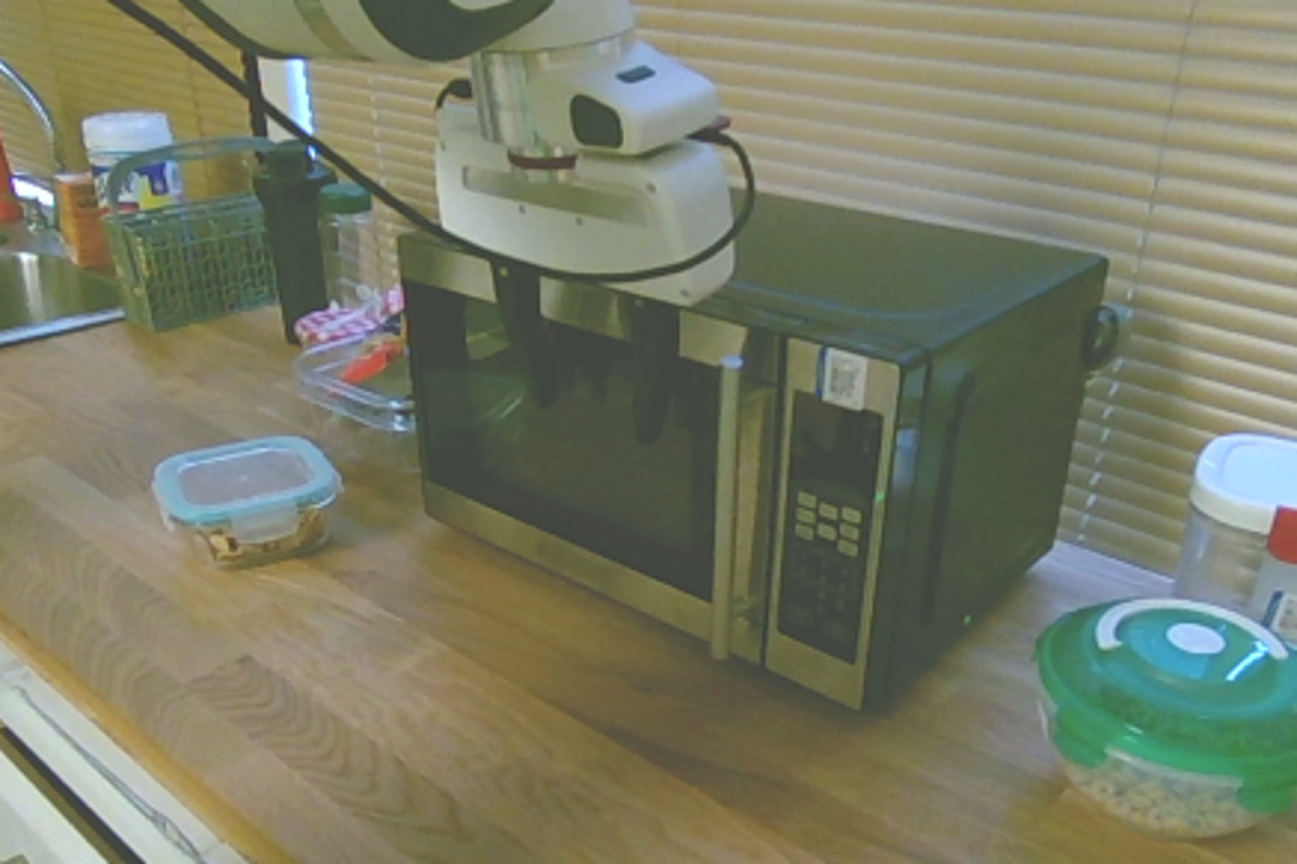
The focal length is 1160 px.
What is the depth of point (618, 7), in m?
0.561
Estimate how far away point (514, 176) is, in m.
0.635
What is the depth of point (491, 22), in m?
0.495
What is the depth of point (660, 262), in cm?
58.9
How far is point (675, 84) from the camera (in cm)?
55.9
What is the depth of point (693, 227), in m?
0.566
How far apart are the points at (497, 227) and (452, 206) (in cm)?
3.8
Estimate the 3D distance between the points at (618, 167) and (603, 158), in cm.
0.9
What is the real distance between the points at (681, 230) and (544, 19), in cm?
11.4
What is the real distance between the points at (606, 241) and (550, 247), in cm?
4.5
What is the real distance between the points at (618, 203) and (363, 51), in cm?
14.3
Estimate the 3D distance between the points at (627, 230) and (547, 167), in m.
0.053
